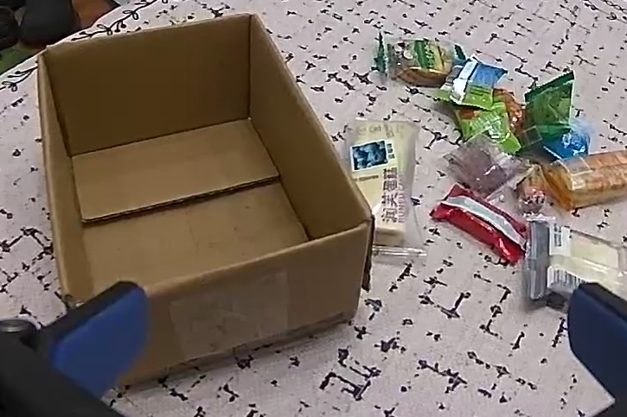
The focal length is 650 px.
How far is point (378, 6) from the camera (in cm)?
64.8
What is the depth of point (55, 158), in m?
0.35
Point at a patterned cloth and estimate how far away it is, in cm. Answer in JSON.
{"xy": [444, 366], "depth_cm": 35.4}
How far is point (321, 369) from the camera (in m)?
0.35
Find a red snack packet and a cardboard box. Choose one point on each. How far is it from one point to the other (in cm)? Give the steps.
Red snack packet: at (478, 218), depth ≈ 43.4 cm
Cardboard box: at (195, 179), depth ≈ 43.2 cm
Difference across the image ≈ 19.6 cm
Depth difference = 43.4 − 43.2 = 0.2 cm
Distance = √(difference across the image² + depth difference²) = √(19.6² + 0.2²) = 19.6 cm
